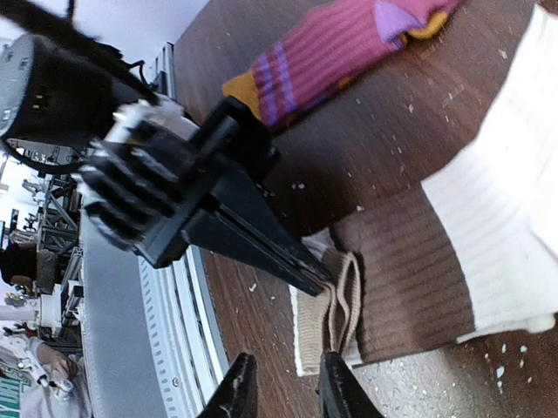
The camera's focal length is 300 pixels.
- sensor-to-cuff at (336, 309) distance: 0.152 meters.
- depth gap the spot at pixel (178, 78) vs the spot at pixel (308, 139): 0.213 meters.
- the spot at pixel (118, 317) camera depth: 0.402 meters.
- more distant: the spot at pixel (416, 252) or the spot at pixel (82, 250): The spot at pixel (82, 250).
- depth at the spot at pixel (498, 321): 0.106 meters.
